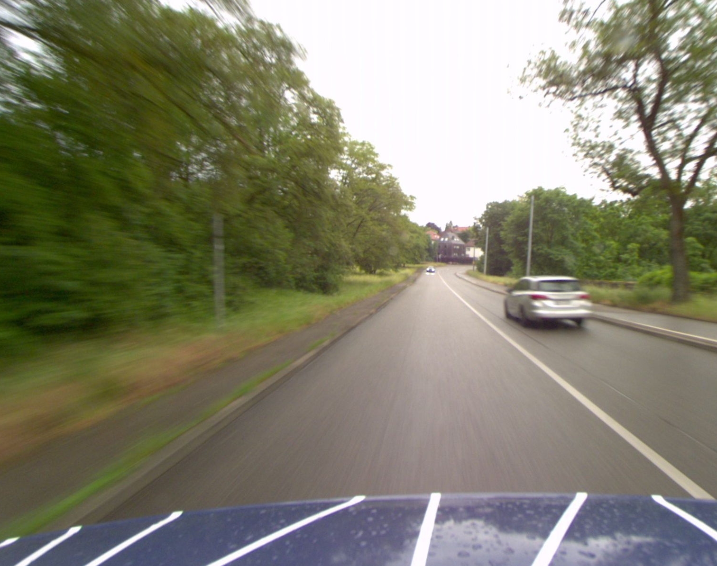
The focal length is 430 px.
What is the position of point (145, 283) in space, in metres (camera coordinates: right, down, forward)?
(-3.43, 0.01, 8.06)

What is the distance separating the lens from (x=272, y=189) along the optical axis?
1305 centimetres

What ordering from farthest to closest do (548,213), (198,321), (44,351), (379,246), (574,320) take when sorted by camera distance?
(548,213) > (379,246) > (198,321) > (574,320) > (44,351)

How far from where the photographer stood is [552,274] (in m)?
37.5

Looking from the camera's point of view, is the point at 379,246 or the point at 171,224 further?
the point at 379,246

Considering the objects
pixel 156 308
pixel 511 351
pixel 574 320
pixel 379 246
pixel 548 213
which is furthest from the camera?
pixel 548 213

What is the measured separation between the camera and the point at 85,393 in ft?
16.3

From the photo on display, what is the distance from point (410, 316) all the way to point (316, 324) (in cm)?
443

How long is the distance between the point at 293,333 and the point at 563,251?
33212mm

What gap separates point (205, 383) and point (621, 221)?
58.0 meters

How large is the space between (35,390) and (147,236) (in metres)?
7.07

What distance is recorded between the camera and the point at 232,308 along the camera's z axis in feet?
43.9

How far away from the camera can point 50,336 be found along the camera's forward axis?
808cm

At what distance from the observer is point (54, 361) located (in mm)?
7325

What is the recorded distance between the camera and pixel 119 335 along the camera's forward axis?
9174mm

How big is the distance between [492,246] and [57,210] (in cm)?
7377

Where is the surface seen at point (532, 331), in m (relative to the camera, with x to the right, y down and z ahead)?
(4.55, 1.25, 10.48)

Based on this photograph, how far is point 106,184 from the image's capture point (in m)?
10.1

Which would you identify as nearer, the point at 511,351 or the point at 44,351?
the point at 44,351

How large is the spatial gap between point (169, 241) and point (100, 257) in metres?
5.15

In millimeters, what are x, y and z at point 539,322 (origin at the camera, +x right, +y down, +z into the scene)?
(4539, 987, 10072)

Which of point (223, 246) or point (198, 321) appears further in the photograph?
point (223, 246)

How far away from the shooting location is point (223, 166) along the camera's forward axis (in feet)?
23.8
